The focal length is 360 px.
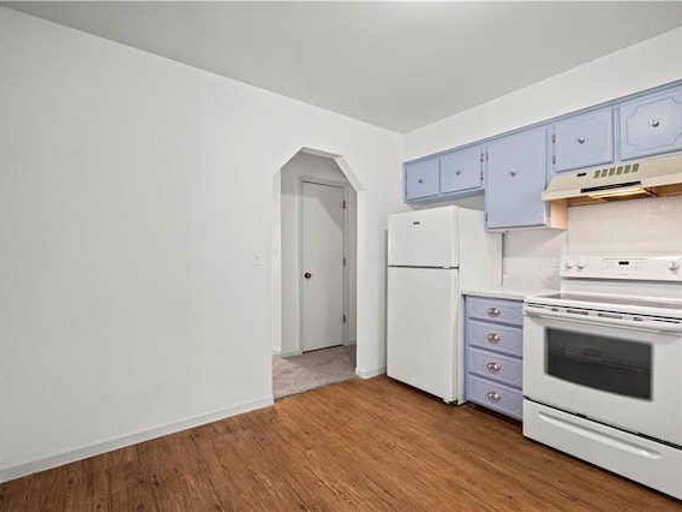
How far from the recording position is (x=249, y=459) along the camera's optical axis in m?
2.14

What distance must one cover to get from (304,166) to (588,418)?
355 centimetres

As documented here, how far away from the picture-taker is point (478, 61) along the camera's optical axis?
242 cm

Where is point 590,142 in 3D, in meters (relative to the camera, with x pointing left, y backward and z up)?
(-1.64, -2.34, 0.74)

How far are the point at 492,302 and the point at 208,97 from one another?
2.53m

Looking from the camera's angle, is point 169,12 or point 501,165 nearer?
point 169,12

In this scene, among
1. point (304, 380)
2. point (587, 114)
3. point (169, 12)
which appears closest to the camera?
point (169, 12)

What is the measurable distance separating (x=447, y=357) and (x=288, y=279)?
2136mm

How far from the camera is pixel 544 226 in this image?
2.60 m

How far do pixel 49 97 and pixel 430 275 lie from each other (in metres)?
2.73

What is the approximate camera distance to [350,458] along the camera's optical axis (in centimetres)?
213

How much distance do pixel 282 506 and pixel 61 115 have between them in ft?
7.88

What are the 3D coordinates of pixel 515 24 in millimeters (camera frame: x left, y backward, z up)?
(-987, -2024, 1303)

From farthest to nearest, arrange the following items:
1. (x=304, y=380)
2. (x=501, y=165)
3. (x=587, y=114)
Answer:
1. (x=304, y=380)
2. (x=501, y=165)
3. (x=587, y=114)

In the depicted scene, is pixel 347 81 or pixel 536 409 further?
pixel 347 81

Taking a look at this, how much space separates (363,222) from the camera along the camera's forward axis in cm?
354

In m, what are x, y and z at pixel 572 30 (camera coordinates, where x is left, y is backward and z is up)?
(-1.34, -2.06, 1.30)

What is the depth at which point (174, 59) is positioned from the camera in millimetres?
2448

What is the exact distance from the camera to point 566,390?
211 centimetres

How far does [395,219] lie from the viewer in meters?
3.32

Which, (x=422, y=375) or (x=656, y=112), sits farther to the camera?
(x=422, y=375)

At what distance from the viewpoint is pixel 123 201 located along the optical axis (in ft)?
7.47

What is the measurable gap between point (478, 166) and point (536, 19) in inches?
47.2
